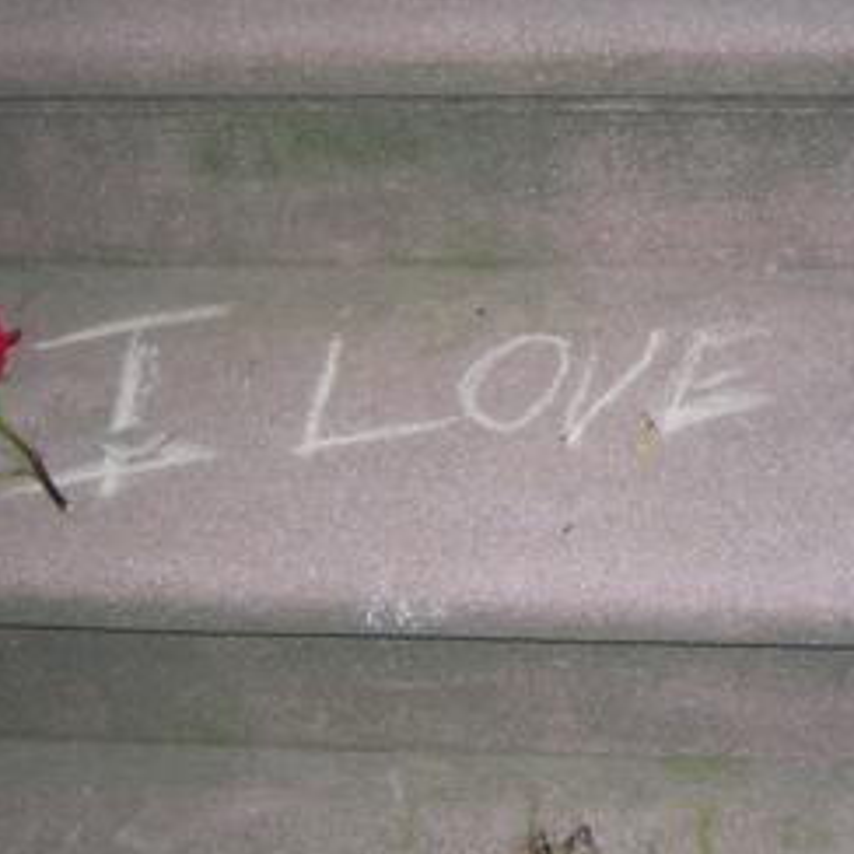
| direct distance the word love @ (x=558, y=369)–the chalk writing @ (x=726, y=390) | 10.4 cm. |
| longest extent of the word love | 27.5 cm. |
